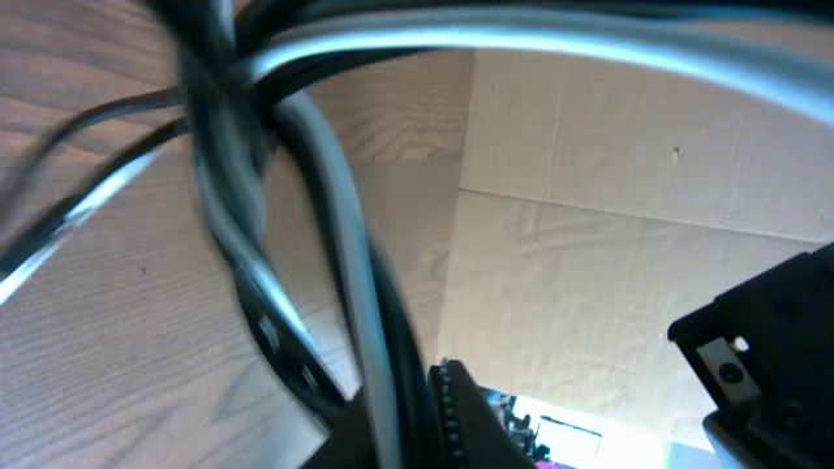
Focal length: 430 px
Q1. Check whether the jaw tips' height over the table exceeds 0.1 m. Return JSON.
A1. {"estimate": true}

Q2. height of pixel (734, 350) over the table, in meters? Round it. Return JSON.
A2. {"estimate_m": 0.31}

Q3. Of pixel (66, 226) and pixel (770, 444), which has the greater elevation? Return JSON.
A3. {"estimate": "pixel (770, 444)"}

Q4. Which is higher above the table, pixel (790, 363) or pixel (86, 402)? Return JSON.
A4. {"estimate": "pixel (790, 363)"}

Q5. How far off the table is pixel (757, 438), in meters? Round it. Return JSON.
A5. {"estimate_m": 0.31}

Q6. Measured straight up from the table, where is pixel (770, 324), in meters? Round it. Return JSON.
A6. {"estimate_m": 0.31}

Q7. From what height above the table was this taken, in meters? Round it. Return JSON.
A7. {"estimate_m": 0.26}

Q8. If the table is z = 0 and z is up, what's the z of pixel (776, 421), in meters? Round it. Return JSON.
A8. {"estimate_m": 0.31}

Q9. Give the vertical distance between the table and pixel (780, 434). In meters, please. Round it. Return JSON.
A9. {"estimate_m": 0.31}

